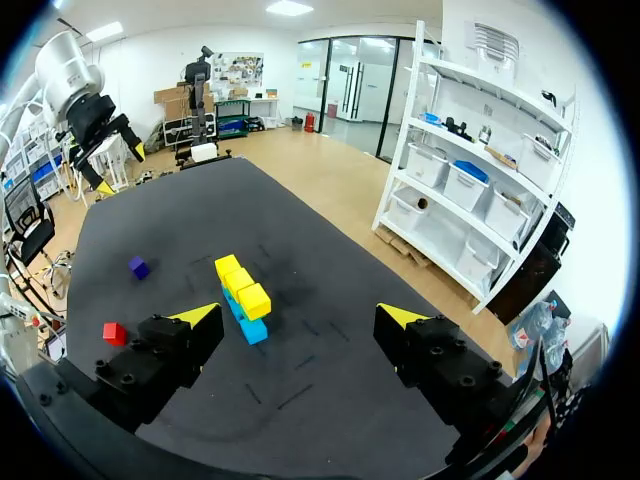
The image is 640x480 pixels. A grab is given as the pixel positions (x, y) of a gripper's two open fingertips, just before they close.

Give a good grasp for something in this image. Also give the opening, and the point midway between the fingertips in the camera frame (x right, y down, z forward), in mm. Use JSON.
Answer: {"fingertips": [[143, 281], [144, 259]], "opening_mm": 62, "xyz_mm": [-326, 74, 328]}

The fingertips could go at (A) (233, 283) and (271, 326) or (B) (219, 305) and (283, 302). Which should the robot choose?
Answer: B

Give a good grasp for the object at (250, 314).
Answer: [[218, 299], [254, 273]]

